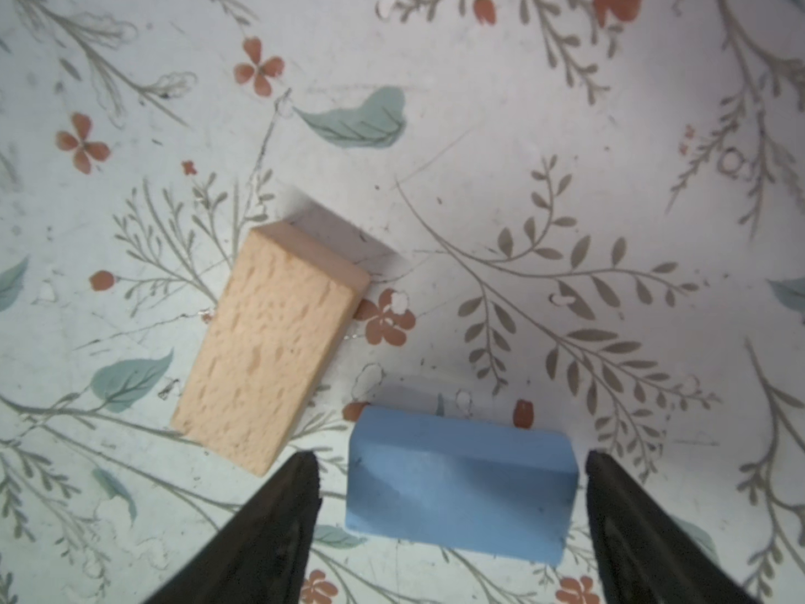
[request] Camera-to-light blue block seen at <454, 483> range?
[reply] 0.097 m
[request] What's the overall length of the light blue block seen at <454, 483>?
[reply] 0.059 m
